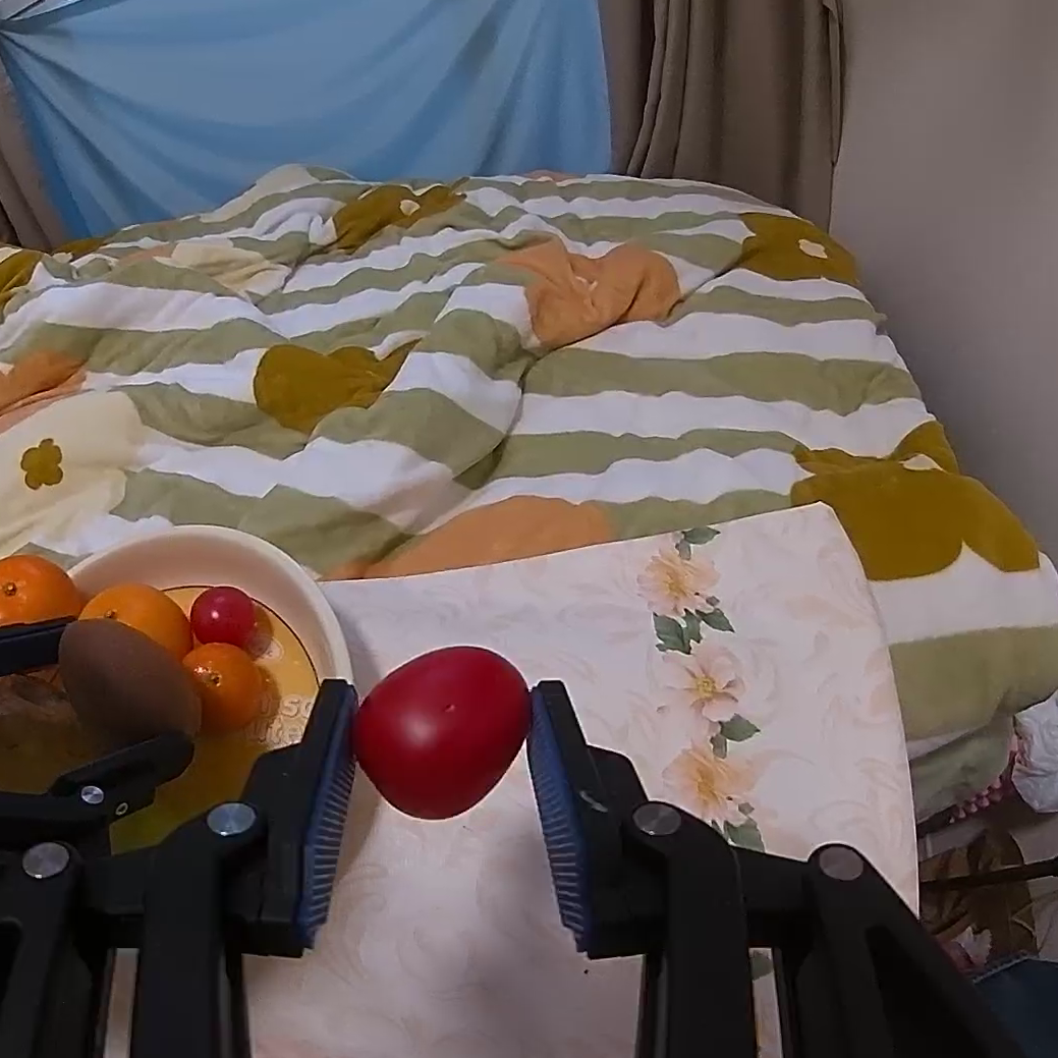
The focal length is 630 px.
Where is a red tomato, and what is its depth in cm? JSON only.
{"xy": [439, 728], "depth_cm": 10.3}
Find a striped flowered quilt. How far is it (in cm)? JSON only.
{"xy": [297, 410], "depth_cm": 64.7}
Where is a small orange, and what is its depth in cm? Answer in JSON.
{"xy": [145, 609], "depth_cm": 25.0}
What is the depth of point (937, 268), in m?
0.629
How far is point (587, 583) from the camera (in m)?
0.294
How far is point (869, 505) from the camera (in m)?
0.400
